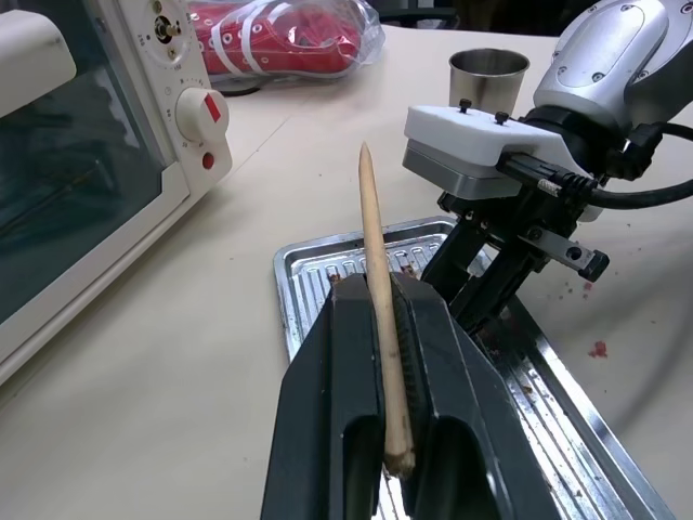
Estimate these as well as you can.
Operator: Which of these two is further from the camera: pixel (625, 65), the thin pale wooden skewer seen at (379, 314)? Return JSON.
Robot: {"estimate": "pixel (625, 65)"}
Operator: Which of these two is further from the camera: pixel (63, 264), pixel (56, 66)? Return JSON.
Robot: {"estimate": "pixel (63, 264)"}
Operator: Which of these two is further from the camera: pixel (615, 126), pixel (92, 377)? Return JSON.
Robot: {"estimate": "pixel (92, 377)"}
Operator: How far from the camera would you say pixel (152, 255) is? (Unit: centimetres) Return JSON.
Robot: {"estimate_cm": 31.5}
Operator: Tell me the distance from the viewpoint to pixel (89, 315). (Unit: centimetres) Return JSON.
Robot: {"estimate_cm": 27.6}
